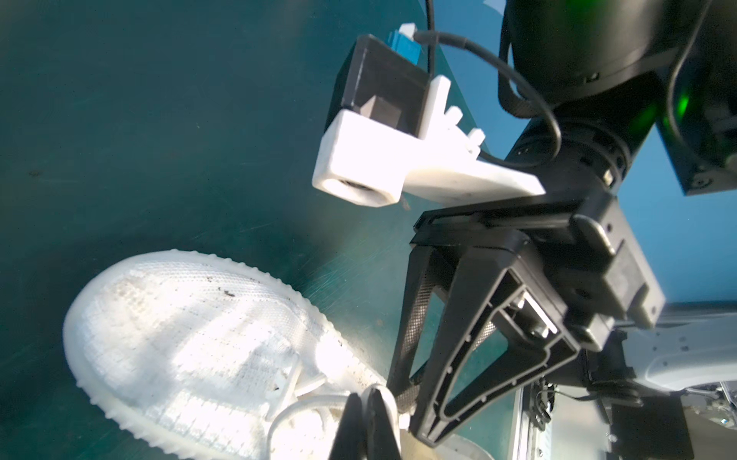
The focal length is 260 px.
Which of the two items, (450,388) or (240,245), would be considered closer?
(450,388)

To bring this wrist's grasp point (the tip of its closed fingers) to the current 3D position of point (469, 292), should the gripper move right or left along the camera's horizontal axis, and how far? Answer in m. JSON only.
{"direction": "right", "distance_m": 0.044}

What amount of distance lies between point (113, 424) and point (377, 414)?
0.13 meters

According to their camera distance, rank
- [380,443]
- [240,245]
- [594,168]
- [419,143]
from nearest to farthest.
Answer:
[380,443]
[419,143]
[594,168]
[240,245]

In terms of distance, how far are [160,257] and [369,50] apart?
4.85 inches

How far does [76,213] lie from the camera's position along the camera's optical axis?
125 millimetres

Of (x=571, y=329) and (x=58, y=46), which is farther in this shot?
(x=58, y=46)

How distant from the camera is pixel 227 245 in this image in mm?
167

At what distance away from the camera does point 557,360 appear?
0.378 feet

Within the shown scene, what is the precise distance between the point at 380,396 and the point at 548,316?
7.6cm

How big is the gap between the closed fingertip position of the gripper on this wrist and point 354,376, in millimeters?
85

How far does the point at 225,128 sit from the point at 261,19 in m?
0.11

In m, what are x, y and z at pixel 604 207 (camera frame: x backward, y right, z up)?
(-0.085, 0.080, 0.013)

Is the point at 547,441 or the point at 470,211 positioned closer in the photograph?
the point at 470,211

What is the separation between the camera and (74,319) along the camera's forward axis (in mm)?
99

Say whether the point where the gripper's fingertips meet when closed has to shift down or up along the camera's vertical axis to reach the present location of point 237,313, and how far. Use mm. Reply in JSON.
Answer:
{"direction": "up", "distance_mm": 20}

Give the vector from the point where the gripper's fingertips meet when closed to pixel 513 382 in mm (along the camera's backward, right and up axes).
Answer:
(-21, 68, -4)

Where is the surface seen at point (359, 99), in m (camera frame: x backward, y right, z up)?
(-0.083, -0.001, 0.046)

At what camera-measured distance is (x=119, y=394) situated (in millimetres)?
100

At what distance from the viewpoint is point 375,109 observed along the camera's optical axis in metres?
0.09

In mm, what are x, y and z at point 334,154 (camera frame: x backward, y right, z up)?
(-83, -9, 29)

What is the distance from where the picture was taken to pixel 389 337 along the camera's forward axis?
0.803 feet

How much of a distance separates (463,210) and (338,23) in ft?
0.94

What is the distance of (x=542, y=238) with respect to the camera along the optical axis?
0.332 ft

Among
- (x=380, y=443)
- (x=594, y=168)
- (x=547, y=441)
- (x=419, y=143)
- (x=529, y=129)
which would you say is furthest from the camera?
(x=547, y=441)

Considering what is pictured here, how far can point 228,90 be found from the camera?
7.40 inches

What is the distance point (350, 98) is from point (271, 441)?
0.474 feet
